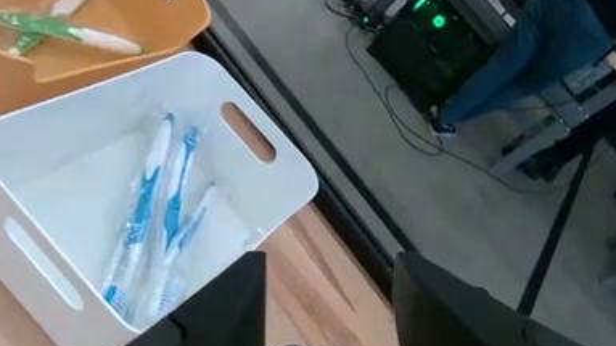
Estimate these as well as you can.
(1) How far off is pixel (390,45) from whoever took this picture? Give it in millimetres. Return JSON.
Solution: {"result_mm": 2967}
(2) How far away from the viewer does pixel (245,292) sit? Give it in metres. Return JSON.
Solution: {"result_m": 0.083}
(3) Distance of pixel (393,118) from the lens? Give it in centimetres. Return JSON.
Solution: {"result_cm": 274.7}
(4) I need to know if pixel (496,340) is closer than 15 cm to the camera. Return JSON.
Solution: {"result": true}
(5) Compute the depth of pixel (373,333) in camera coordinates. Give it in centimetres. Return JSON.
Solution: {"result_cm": 45.1}
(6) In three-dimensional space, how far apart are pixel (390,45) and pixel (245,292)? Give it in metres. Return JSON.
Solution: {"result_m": 3.011}
